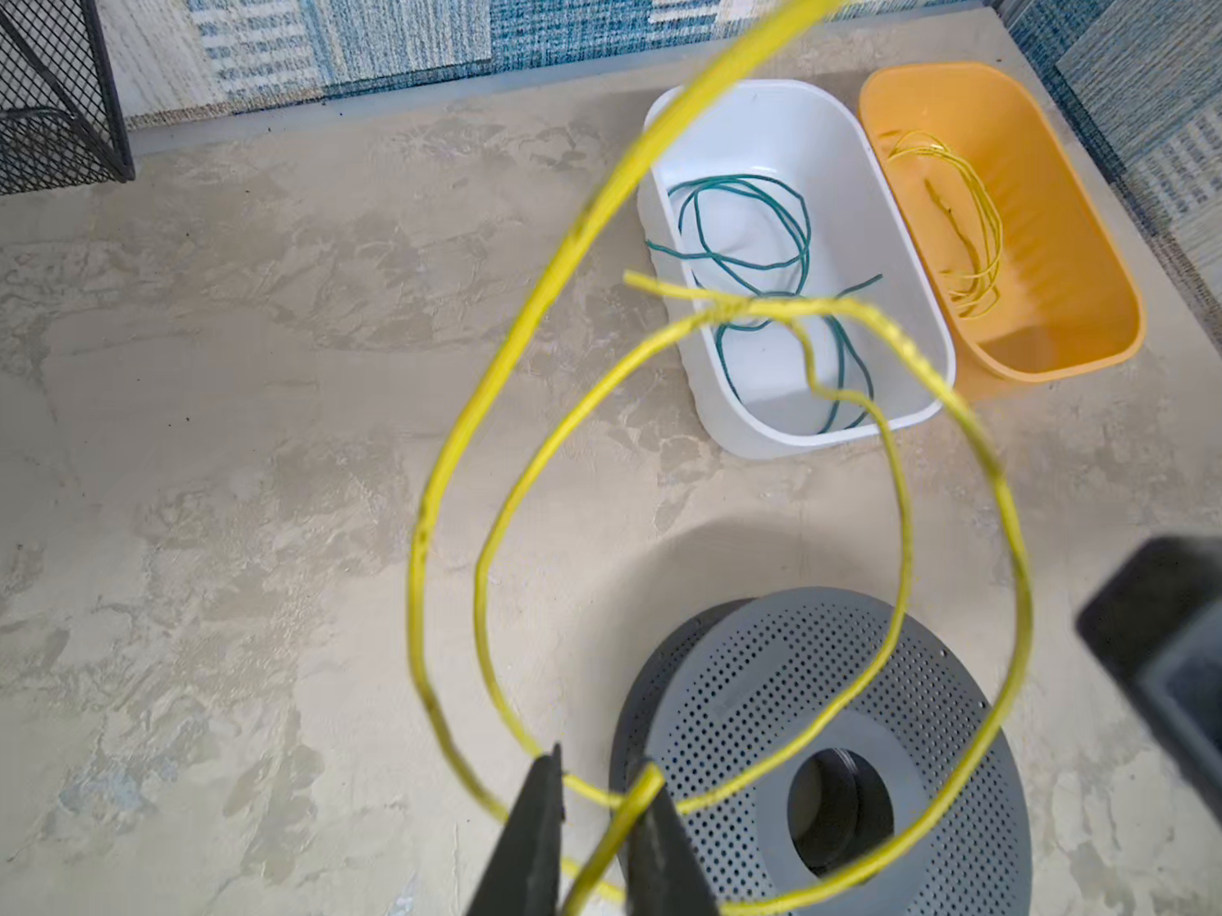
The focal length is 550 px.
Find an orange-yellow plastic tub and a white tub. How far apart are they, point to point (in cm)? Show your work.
Orange-yellow plastic tub: pixel (1062, 325), depth ≈ 43.5 cm
White tub: pixel (777, 131), depth ≈ 41.3 cm
Offset in the image plane ≈ 26.7 cm
Depth offset = 43.5 - 41.3 = 2.2 cm
Distance = √(offset in the image plane² + depth offset²) = √(26.7² + 2.2²) = 26.8 cm
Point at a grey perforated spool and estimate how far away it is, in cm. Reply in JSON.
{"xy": [755, 664], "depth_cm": 27.2}
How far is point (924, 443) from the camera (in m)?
0.405
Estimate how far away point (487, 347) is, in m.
0.367
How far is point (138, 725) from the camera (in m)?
0.280
